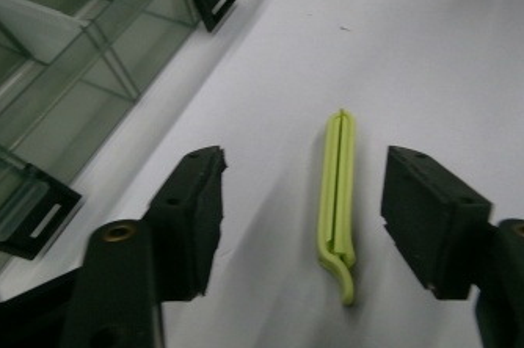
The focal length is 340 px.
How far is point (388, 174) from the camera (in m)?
0.098
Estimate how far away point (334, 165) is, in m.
0.121
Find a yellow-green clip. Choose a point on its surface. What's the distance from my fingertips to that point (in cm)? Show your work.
Where the fingertips would meet: at (309, 195), depth ≈ 11.4 cm
Yellow-green clip: at (334, 235), depth ≈ 11.3 cm
Ahead = object depth − fingertip depth = 11.3 − 11.4 = -0.1 cm
Right of the fingertips ≈ 0.8 cm
Down from the fingertips ≈ 1.3 cm
Straight-line distance = √(ahead² + right² + down²) = √((-0.1)² + 0.8² + 1.3²) = 1.5 cm
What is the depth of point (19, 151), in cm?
10.5
